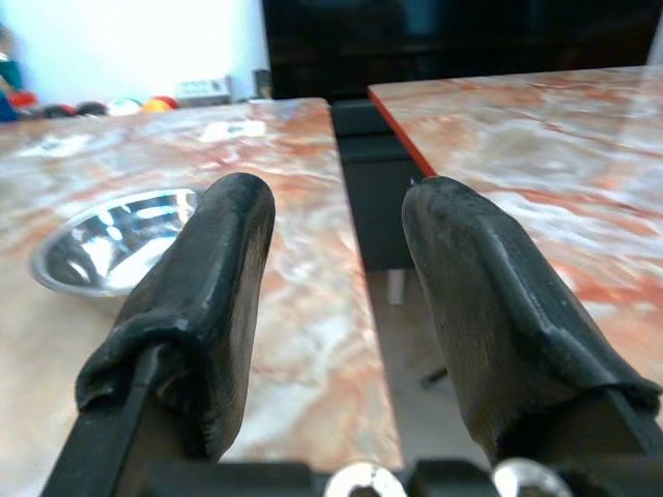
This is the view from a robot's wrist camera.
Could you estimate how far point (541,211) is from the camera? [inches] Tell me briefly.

About 14 in.

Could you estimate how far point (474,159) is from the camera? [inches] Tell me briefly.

About 19 in.

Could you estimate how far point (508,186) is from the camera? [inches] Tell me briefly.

About 16 in.

